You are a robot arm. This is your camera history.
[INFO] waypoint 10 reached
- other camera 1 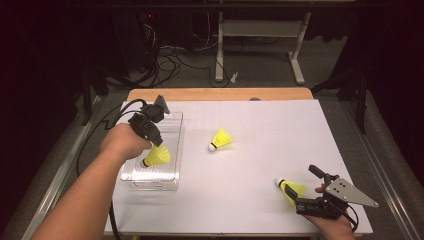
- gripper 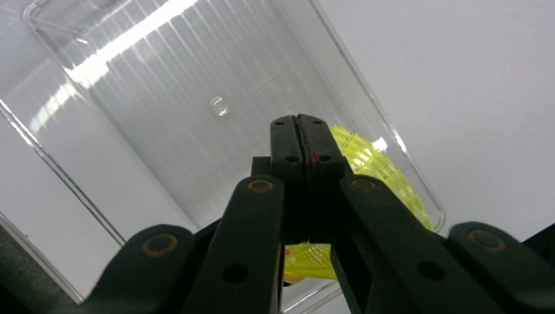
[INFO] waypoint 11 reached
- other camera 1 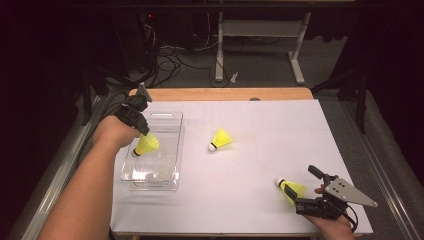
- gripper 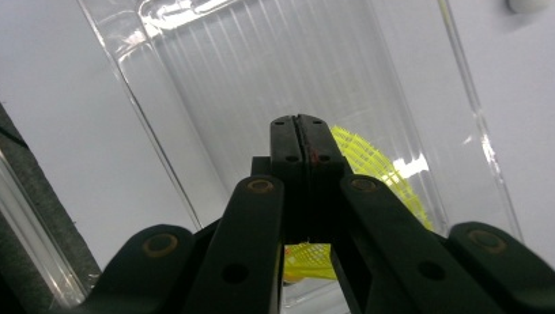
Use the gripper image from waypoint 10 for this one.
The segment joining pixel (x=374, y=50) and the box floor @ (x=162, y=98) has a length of 158 millimeters.
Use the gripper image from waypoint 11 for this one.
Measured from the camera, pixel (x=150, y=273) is 55 millimeters away.
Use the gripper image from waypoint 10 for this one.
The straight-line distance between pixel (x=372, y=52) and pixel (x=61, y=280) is 305 millimeters.
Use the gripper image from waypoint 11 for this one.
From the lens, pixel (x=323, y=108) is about 216 millimeters away.
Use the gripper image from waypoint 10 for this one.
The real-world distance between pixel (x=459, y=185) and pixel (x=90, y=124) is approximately 291 millimeters.
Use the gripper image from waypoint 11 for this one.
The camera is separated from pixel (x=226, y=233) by 63 millimeters.
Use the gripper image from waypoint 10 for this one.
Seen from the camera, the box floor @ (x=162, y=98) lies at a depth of 215 millimeters.
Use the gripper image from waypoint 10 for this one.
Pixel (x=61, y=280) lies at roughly 240 millimeters from the camera.
